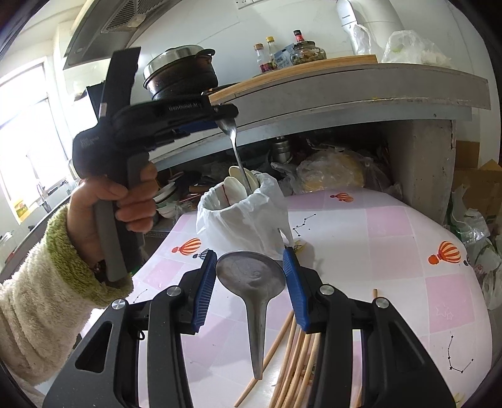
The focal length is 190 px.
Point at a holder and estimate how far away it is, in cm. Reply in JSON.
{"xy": [248, 217], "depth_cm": 23.7}
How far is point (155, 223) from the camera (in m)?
0.973
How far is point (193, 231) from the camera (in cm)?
53.6
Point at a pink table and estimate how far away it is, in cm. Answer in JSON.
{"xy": [392, 251], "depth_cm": 26.1}
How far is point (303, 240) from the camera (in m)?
0.373
